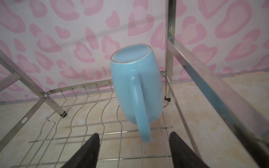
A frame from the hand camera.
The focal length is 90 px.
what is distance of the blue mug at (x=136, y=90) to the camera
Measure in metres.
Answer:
0.108 m.
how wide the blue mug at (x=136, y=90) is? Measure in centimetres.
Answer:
6.9 cm.
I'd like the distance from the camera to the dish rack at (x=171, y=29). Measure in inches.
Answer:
5.8 in.
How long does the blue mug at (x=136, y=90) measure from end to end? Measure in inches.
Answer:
5.0 in.
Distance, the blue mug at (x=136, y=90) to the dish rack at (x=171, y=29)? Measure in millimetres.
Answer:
111 mm.
